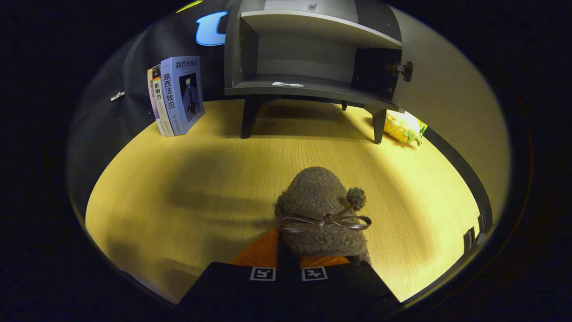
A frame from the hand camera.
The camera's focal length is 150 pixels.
depth of the spot at (183, 152) (inches):
10.3
farther object (the spot at (358, 70) | the spot at (346, 162)):
spot at (358, 70)
the spot at (396, 163) depth value (inches):
11.1
the spot at (217, 250) distance from lens (inches):
5.1
